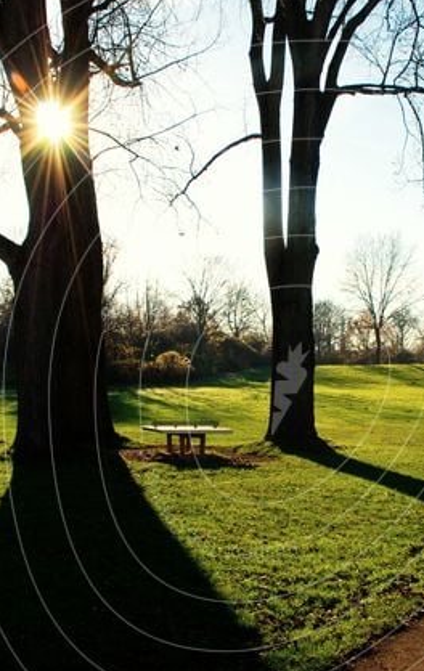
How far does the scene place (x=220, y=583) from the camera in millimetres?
9692

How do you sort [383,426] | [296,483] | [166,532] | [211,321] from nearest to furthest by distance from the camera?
1. [166,532]
2. [296,483]
3. [383,426]
4. [211,321]

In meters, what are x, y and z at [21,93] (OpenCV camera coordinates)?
(-3.44, -4.36, 17.51)

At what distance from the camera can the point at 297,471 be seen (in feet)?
58.6

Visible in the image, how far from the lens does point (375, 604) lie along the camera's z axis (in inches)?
347

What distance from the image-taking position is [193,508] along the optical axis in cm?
1410

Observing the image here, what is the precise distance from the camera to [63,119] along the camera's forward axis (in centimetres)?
1815

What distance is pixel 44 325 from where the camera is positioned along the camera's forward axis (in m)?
17.7

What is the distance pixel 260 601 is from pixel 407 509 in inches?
225

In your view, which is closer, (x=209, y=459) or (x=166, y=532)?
(x=166, y=532)

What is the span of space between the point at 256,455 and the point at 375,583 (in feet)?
34.2

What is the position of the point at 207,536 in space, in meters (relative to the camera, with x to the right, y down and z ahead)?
(-0.06, 2.70, 12.02)

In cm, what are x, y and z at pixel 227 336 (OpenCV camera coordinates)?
(81, 9, 4723)

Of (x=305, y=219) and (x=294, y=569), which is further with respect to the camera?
(x=305, y=219)

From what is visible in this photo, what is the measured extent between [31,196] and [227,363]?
30.7m

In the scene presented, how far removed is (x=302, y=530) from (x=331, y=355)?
185 feet

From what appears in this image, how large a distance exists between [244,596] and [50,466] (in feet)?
29.9

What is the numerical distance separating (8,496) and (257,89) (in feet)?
39.7

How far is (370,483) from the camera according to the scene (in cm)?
1654

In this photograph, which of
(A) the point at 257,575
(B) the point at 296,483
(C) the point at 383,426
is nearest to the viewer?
(A) the point at 257,575

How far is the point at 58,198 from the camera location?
17.9m

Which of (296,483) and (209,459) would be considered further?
(209,459)

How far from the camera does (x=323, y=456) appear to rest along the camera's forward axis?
20063mm
